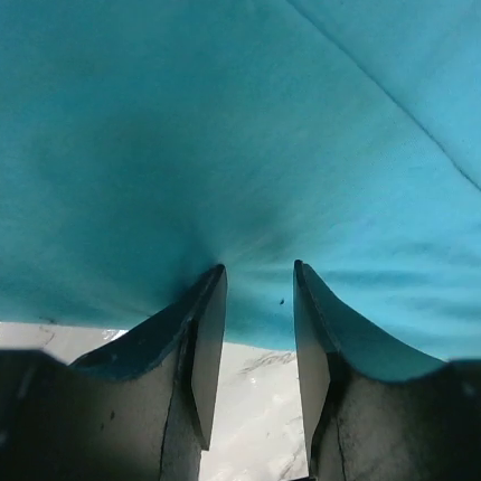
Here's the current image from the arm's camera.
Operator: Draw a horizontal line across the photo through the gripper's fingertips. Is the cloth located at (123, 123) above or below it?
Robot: above
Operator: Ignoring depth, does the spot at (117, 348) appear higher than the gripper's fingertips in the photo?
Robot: no
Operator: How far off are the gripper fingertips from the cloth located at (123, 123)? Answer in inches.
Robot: 2.7 in
